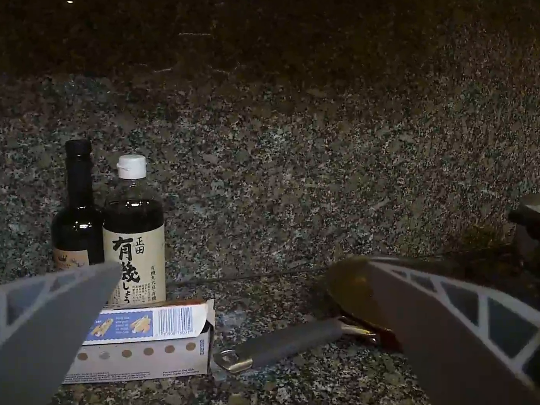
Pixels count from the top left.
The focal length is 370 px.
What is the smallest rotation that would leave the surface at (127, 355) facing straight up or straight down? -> 84°
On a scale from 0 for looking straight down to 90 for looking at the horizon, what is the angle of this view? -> 74°
